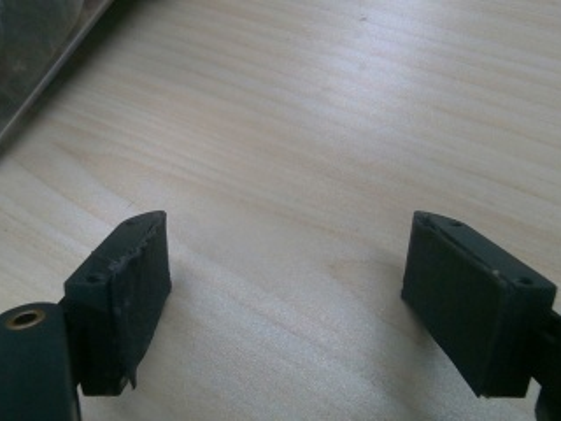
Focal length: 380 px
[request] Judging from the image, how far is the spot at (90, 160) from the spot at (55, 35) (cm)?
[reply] 4.3 cm
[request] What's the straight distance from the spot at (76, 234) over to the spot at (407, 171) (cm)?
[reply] 10.7 cm
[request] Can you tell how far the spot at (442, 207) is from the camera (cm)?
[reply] 12.4 cm
